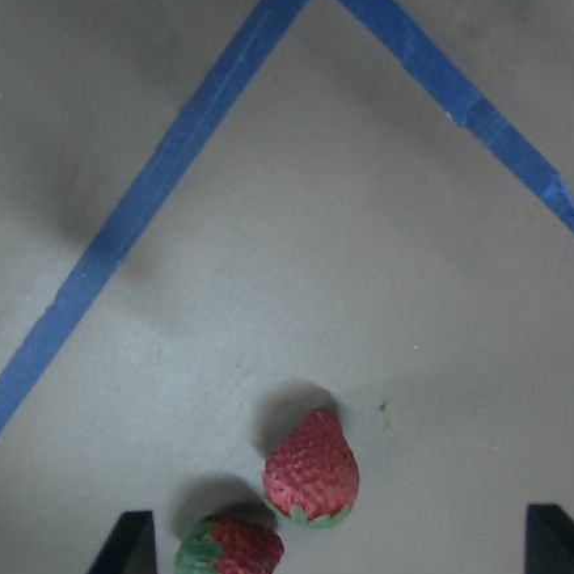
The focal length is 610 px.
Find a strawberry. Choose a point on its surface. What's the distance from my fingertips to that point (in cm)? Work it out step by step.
Where the fingertips would meet: pixel (336, 521), depth: about 16.0 cm
Strawberry: pixel (309, 477), depth: about 19.1 cm
Ahead = object depth - fingertip depth = 19.1 - 16.0 = 3.1 cm
Right of the fingertips: about -0.6 cm
Down from the fingertips: about -0.3 cm
Straight-line distance = sqrt(ahead^2 + right^2 + down^2) = sqrt(3.1^2 + (-0.6)^2 + (-0.3)^2) = 3.2 cm
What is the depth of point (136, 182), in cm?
16.8
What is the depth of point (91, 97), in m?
0.16
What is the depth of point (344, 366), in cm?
20.7
